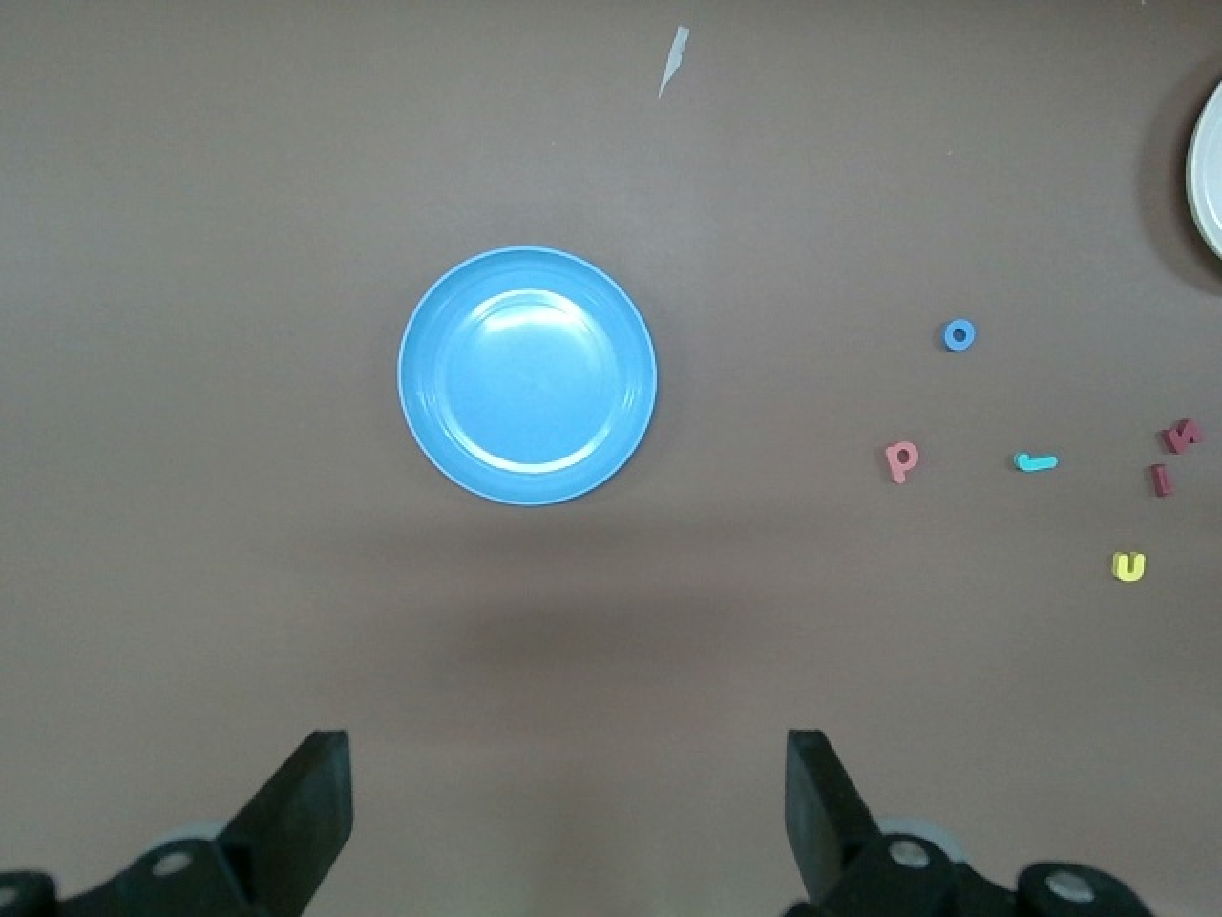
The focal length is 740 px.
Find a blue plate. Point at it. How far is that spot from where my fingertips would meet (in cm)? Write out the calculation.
Where the fingertips would meet: pixel (570, 746), depth ≈ 16.4 cm
Blue plate: pixel (527, 367), depth ≈ 58.4 cm
Forward = object depth − fingertip depth = 58.4 − 16.4 = 42.0 cm
Right of the fingertips ≈ -6.0 cm
Down from the fingertips ≈ -14.0 cm
Straight-line distance = √(forward² + right² + down²) = √(42.0² + (-6.0)² + (-14.0)²) = 44.7 cm
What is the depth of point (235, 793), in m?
0.633
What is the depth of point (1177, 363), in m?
0.609
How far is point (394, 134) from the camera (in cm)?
56.2
